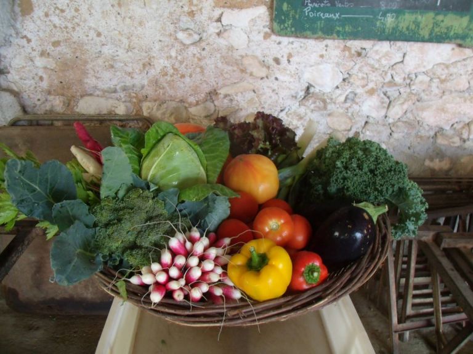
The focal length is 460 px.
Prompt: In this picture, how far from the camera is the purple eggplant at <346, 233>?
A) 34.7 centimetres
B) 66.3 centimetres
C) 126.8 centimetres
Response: B

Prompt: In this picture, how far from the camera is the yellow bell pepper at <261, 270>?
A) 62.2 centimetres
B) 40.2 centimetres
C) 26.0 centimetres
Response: A

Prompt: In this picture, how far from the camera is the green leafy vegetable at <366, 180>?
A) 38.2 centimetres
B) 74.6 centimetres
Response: B

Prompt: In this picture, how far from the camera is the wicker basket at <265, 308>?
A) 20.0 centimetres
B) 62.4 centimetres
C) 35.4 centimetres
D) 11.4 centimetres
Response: B

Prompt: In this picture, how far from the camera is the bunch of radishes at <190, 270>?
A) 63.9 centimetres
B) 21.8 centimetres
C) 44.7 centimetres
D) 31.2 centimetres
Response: A

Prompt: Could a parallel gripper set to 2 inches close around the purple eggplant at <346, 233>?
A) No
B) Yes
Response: A

